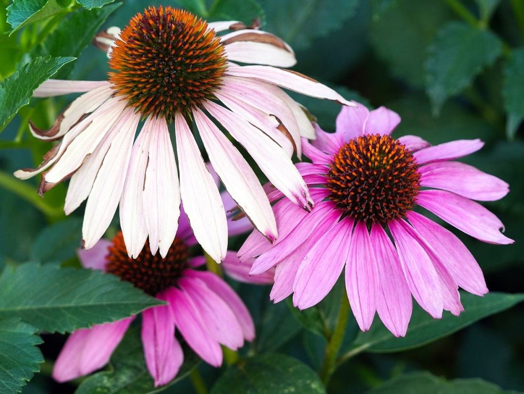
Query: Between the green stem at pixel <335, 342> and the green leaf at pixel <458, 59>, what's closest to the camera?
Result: the green stem
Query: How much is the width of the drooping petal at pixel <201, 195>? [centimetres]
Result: ~1.0 cm
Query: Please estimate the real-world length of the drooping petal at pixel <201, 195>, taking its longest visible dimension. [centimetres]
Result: ~4.3 cm
